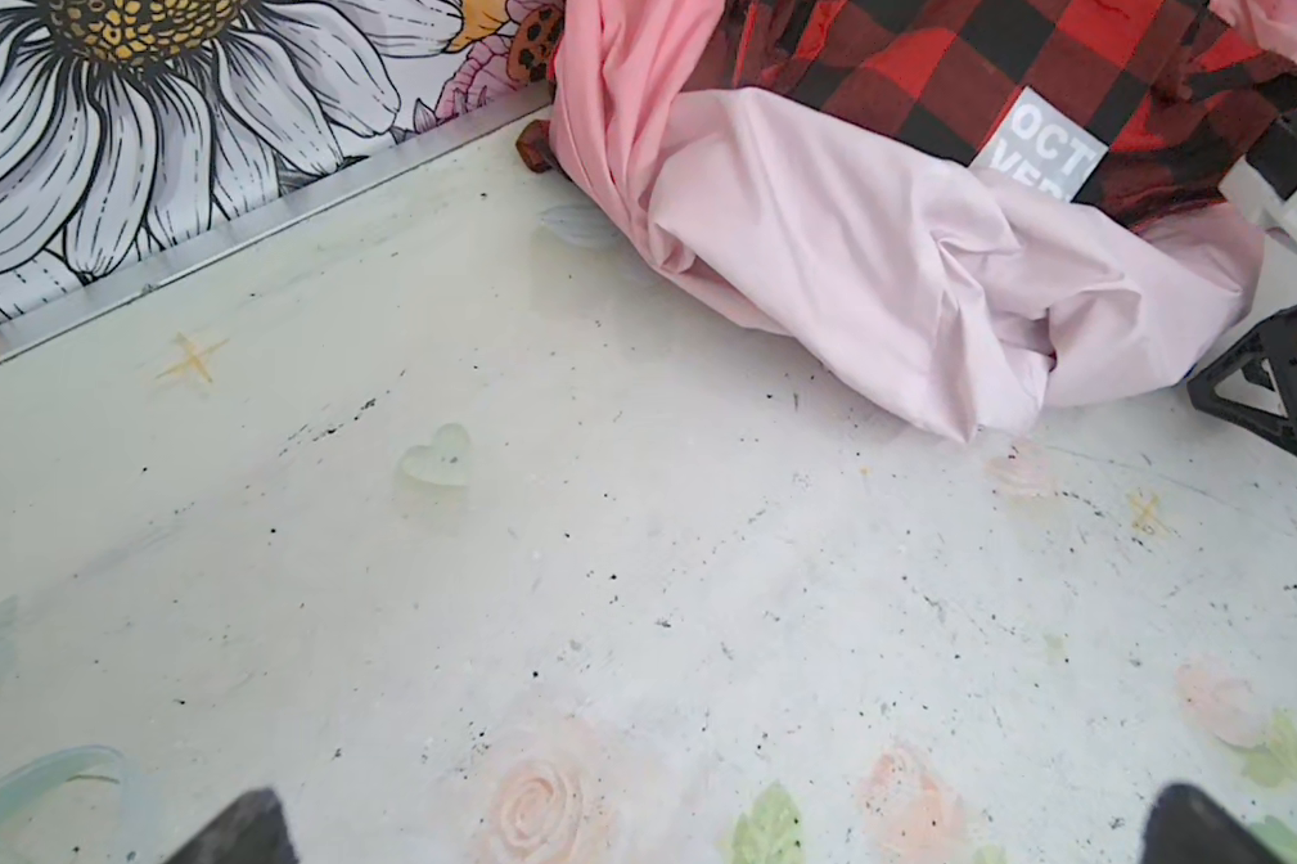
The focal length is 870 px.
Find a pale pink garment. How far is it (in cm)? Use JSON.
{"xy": [973, 300], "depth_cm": 39.9}
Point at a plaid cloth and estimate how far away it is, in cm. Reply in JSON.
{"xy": [904, 32], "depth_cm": 45.2}
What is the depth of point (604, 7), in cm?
48.7
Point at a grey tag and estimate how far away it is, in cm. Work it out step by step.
Position in the image: (1041, 149)
Endpoints: (999, 128), (1083, 184)
Apparent size = √((1083 − 999)² + (184 − 128)²) = 101 px
True size ≈ 5.0 cm
Distance = focal length × true size ÷ apparent size = 870 × 5.0 ÷ 101 = 43.1 cm
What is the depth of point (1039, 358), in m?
0.42
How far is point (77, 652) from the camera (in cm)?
34.9
